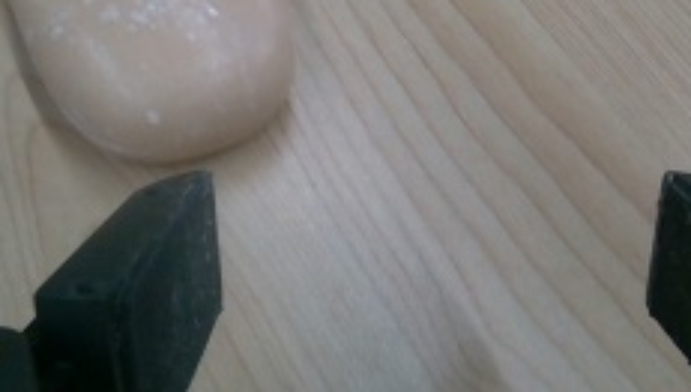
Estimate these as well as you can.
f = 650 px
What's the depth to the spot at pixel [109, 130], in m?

roughly 0.140 m

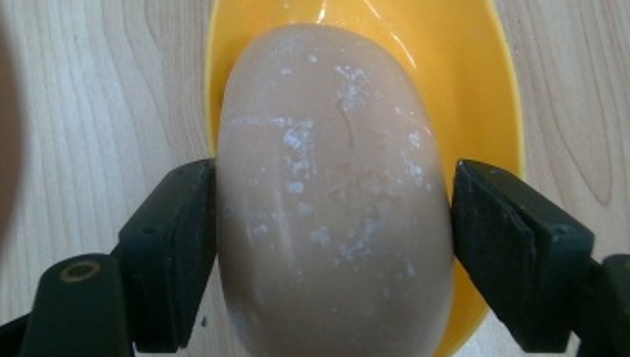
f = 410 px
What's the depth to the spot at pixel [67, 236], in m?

roughly 0.164 m

